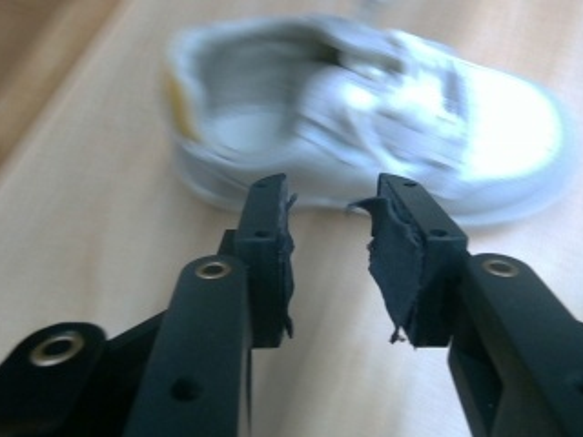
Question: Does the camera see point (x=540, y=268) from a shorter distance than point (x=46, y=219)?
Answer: yes

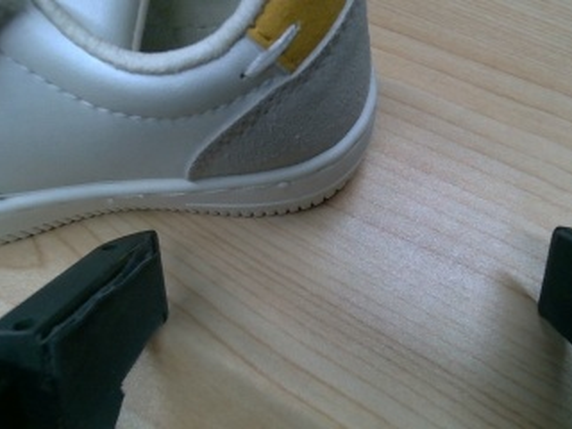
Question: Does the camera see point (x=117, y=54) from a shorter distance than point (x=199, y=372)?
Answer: yes

